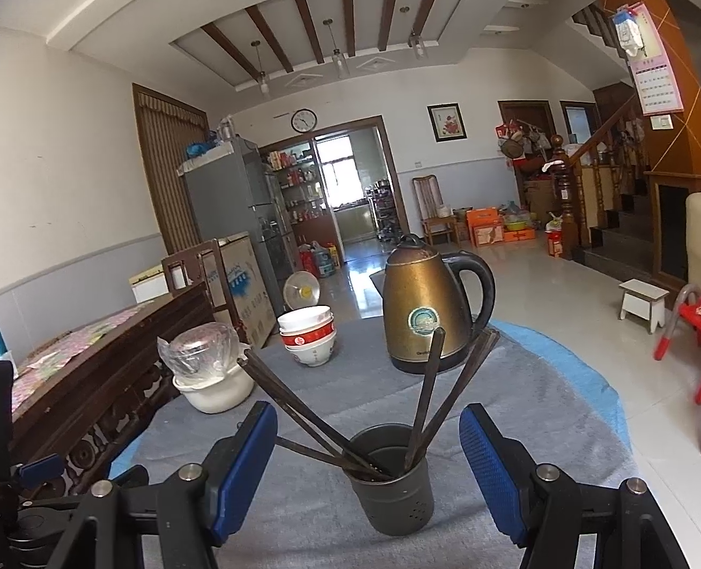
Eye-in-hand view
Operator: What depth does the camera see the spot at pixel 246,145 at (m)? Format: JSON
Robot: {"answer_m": 2.955}
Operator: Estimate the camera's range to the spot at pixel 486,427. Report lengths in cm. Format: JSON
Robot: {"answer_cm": 9.1}
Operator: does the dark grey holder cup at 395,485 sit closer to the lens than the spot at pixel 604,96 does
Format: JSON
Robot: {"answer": true}
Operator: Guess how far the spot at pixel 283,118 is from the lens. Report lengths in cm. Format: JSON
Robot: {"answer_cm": 423.8}
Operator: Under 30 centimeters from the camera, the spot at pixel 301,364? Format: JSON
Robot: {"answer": false}
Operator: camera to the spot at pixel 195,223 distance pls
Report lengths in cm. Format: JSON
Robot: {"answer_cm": 287.9}
